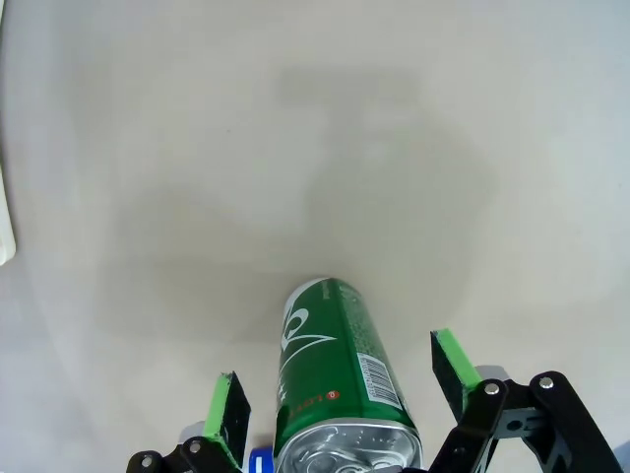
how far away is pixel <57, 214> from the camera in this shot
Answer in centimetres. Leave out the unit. 20.6
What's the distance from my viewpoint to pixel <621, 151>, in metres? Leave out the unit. 0.197
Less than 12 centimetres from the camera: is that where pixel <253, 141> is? no
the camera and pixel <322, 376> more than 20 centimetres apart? no
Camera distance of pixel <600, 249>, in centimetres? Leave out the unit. 22.4
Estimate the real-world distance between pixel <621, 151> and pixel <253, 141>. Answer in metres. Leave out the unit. 0.272
